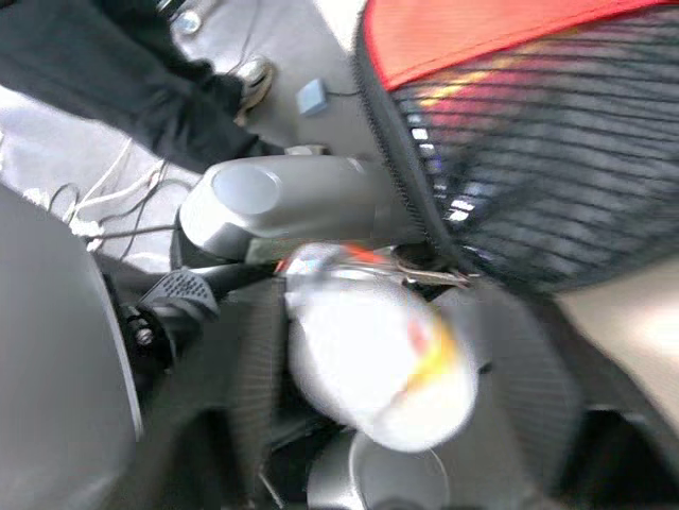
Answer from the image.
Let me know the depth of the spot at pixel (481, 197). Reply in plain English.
From the viewpoint of this photo, the spot at pixel (481, 197) is 13.3 cm away.
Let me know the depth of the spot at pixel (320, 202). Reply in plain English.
From the viewpoint of this photo, the spot at pixel (320, 202) is 37.8 cm away.
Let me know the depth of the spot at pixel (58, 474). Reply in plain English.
From the viewpoint of this photo, the spot at pixel (58, 474) is 9.1 cm away.
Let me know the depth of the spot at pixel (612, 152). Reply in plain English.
From the viewpoint of this photo, the spot at pixel (612, 152) is 11.9 cm away.
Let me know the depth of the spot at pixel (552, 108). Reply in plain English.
From the viewpoint of this photo, the spot at pixel (552, 108) is 12.7 cm away.
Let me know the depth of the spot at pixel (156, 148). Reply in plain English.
From the viewpoint of this photo, the spot at pixel (156, 148) is 88.4 cm away.
